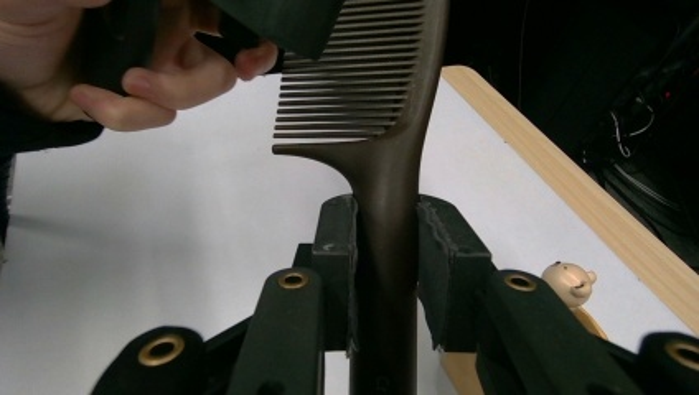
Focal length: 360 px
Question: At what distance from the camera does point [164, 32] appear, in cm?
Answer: 16.0 centimeters

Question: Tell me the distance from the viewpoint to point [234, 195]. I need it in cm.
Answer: 33.8 centimeters

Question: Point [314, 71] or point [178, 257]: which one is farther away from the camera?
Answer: point [178, 257]

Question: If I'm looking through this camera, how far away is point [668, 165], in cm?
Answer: 137.1 centimeters

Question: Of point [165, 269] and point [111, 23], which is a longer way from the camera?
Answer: point [165, 269]

